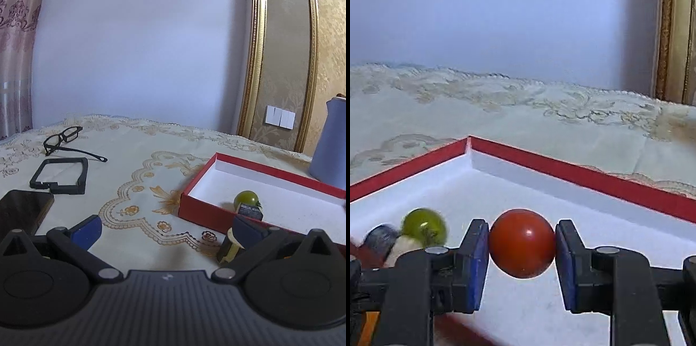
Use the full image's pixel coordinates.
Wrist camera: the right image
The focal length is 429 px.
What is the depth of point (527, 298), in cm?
26.1
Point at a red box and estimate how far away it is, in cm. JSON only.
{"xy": [617, 184], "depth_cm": 34.8}
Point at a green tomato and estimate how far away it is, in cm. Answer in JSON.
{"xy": [424, 224], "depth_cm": 28.7}
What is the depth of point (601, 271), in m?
0.098
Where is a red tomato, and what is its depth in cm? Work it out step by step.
Location: (522, 243)
Edges: (521, 208), (521, 278)
Apparent size = 278 - 208 = 70 px
Physical size ≈ 2.2 cm
Distance = focal length × physical size / apparent size = 429 × 2.2 / 70 = 13.5 cm
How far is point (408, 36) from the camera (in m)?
1.126
